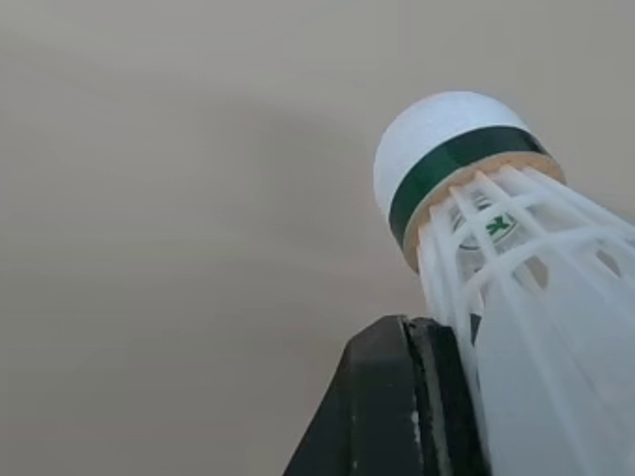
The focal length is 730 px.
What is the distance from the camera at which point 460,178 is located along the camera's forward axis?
0.099m

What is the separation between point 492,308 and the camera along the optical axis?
0.078m

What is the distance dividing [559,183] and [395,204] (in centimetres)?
2.4

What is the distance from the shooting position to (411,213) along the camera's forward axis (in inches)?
4.01

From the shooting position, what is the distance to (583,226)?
0.285ft

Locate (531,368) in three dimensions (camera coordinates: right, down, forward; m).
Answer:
(0.021, 0.013, 0.069)

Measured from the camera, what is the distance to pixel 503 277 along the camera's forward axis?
81 mm

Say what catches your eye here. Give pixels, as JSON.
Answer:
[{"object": "shuttlecock", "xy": [572, 363]}]

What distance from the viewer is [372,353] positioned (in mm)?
73

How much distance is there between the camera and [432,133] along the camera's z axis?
106 mm

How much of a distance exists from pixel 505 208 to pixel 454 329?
0.020 metres

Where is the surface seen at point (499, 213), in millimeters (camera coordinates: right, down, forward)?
(23, -3, 91)

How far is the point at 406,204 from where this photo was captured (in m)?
0.103
